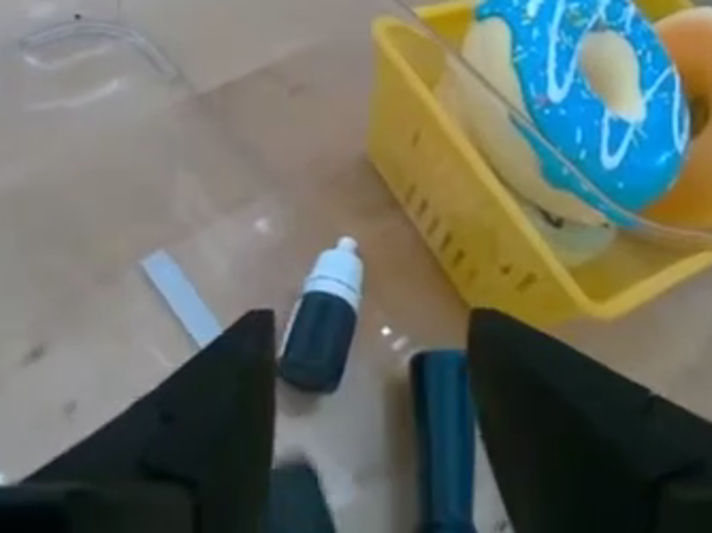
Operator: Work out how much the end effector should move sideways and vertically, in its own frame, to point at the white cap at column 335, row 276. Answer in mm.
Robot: You'd move 2 mm left and 35 mm down.
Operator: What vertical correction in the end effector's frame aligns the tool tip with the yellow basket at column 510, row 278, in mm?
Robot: Move 32 mm down.
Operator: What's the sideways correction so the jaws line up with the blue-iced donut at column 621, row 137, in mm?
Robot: Close to 81 mm right.
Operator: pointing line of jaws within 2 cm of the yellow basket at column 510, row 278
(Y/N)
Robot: N
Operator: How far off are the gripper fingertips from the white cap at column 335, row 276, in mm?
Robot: Something like 101 mm.
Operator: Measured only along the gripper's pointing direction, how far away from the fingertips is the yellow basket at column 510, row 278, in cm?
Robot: Close to 9 cm.
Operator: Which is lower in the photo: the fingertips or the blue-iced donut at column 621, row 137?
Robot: In the photo, the fingertips appear lower than the blue-iced donut at column 621, row 137.
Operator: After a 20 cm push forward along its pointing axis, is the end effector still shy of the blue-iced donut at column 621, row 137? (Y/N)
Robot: N
